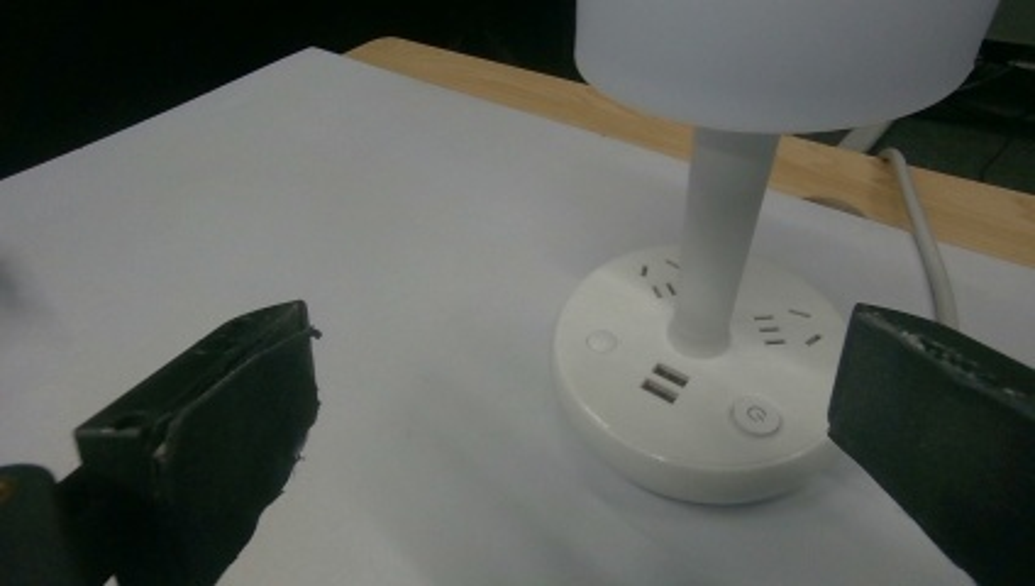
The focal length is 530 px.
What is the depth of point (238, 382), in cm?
6.7
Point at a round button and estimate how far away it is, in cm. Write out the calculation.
Location: (755, 413)
Endpoints: (733, 416), (779, 416)
Span in pixels = 779 − 733 = 46 px
Physical span ≈ 1.6 cm
Depth = focal length × physical span / span in pixels = 530 × 1.6 / 46 = 18.4 cm
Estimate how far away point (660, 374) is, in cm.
20.2
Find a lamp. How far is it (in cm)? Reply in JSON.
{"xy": [699, 338], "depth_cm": 20.0}
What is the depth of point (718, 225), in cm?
16.4
